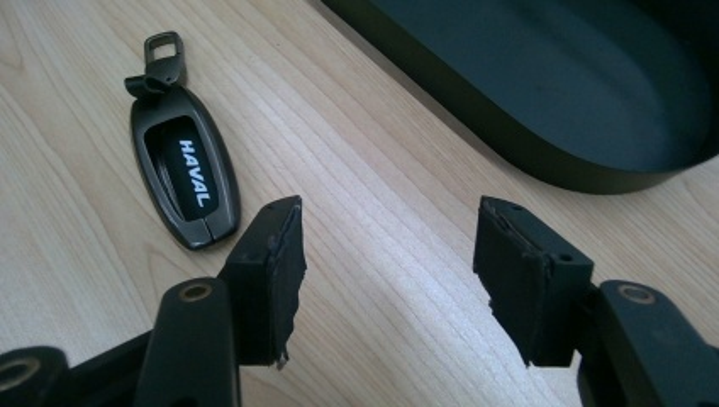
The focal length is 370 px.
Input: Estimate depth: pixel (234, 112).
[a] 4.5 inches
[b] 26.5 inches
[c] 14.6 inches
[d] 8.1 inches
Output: [d]
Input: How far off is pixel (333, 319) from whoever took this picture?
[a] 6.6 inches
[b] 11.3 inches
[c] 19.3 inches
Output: [a]
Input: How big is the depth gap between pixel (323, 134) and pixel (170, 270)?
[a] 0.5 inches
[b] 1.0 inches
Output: [b]
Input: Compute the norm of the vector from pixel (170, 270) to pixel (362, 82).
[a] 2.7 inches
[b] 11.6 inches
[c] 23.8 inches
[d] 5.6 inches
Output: [d]
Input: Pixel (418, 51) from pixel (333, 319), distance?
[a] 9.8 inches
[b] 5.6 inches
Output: [b]
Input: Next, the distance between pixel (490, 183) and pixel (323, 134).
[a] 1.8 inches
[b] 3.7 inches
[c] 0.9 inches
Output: [b]
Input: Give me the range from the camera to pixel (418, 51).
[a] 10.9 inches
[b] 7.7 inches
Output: [b]
